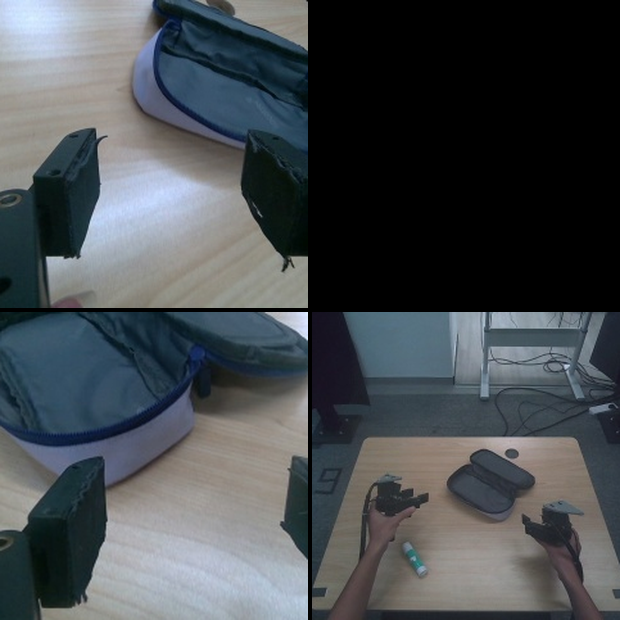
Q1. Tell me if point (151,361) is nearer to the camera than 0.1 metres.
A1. nope

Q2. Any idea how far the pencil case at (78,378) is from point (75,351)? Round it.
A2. around 0.04 metres

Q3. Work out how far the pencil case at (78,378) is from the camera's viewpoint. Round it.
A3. around 0.25 metres

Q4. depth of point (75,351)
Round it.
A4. around 0.27 metres

